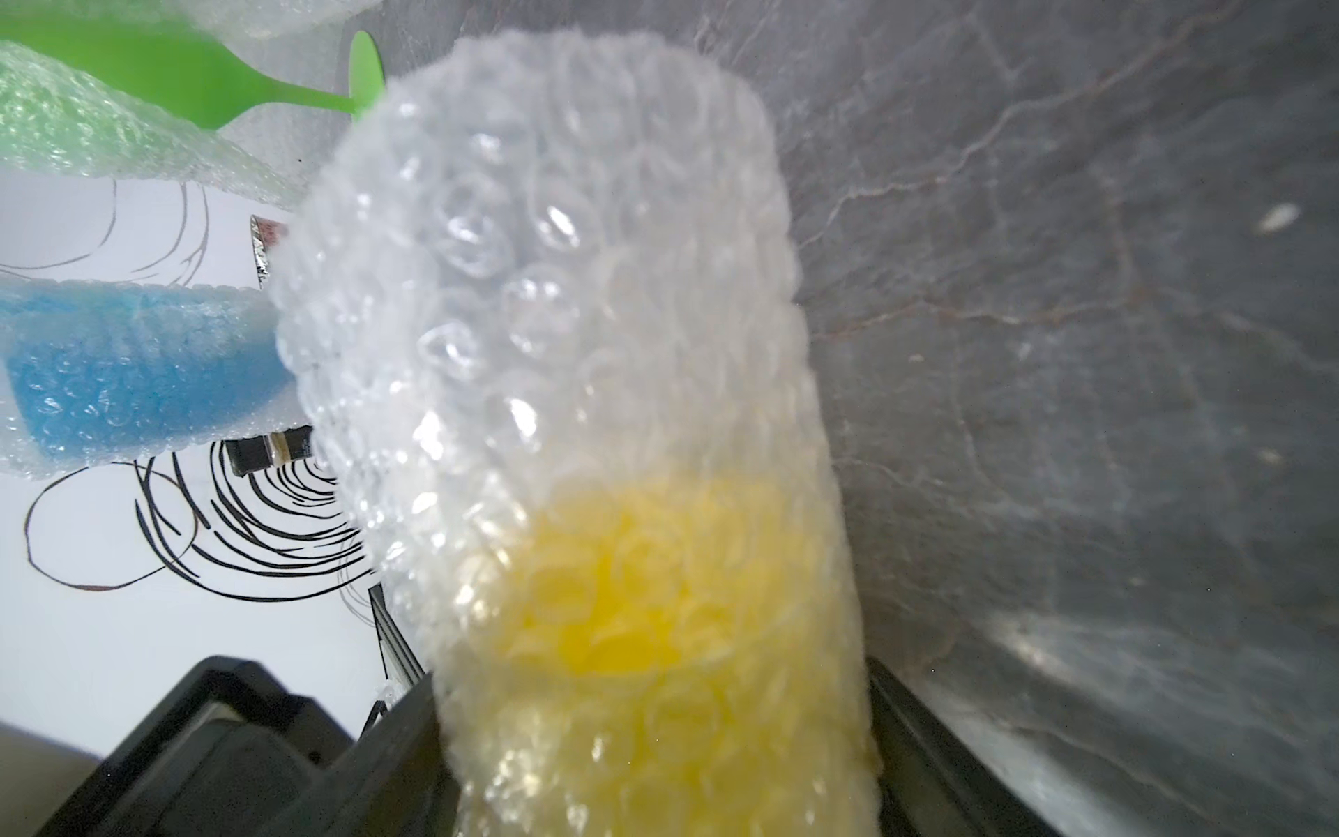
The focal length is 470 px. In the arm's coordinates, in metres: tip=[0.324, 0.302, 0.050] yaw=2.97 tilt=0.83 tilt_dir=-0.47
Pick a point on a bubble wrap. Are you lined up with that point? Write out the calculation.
Bubble wrap: at (141, 370)
Where the gripper would land if it went straight down: (777, 593)
Gap right in the image ≈ -0.281 m
Gap up in the image ≈ 0.036 m
Image right, in the arm's axes = (cos(yaw), sin(yaw)) = (cos(2.97), sin(2.97)) = (-0.985, 0.171)
Image up, in the arm's axes = (-sin(yaw), cos(yaw)) = (-0.171, -0.985)
Move = gap right × image right + gap up × image up = -0.281 × (-0.985, 0.171) + 0.036 × (-0.171, -0.985) = (0.271, -0.084) m
Target = tip + move = (0.324, 0.302) + (0.271, -0.084) = (0.595, 0.218) m
Length of the move = √(0.271² + (-0.084)²) = 0.284 m
Lined up (within 0.02 m)? 0.284 ≥ 0.02, so no
